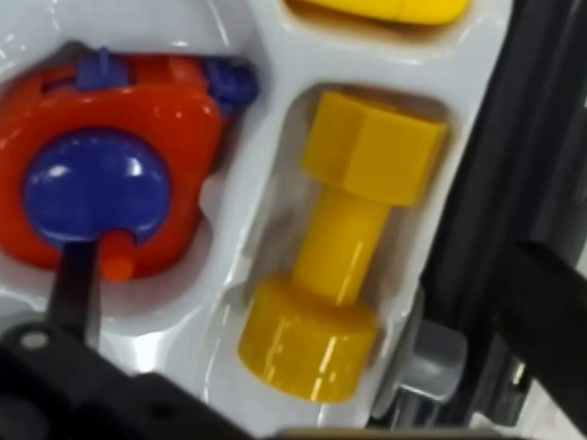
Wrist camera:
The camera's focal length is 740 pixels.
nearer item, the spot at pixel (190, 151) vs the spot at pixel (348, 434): the spot at pixel (348, 434)
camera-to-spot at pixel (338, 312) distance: 161 millimeters
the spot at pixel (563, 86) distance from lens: 162 millimeters
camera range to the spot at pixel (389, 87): 152 millimeters
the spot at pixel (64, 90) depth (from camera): 153 millimeters
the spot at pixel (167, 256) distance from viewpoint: 170 millimeters
